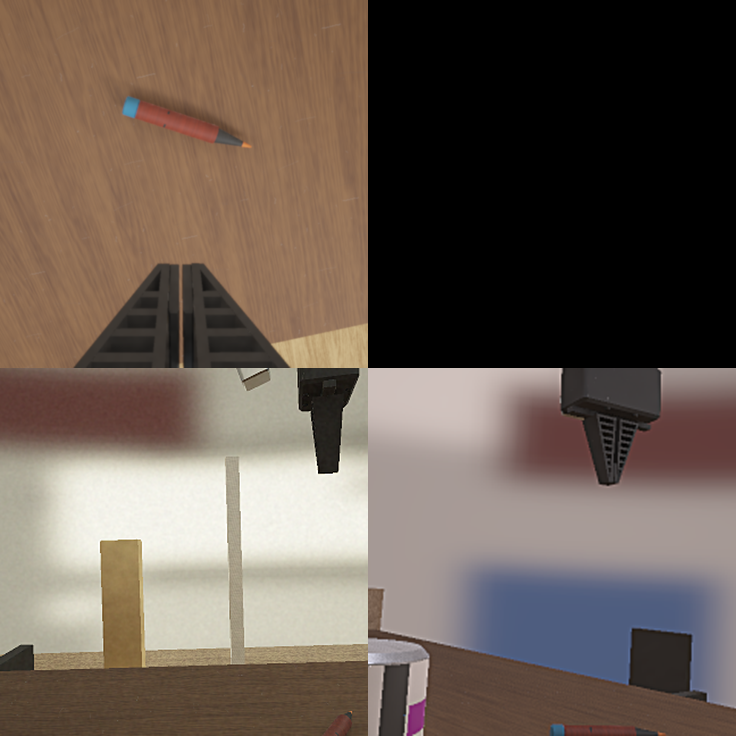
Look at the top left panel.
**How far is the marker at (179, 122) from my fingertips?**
239 mm in a straight line.

